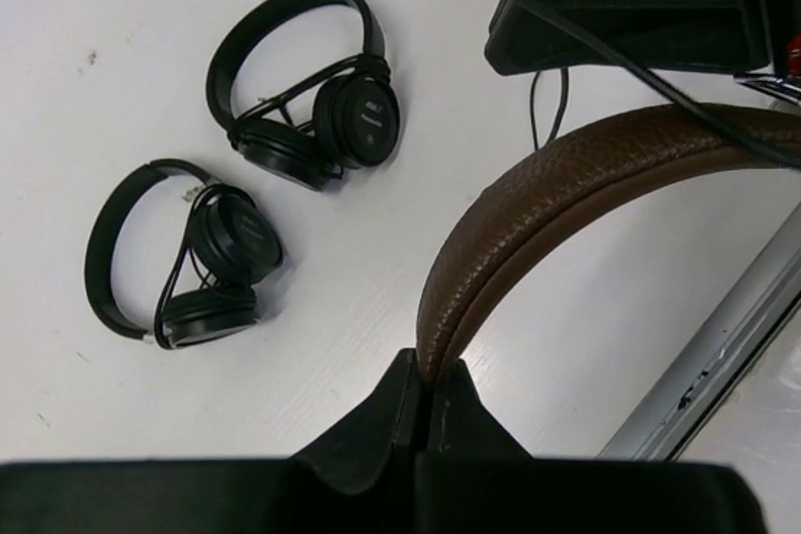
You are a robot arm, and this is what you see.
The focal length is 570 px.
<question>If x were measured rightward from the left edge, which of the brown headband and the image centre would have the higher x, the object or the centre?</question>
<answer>the object</answer>
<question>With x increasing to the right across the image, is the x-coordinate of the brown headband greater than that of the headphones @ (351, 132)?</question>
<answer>yes</answer>
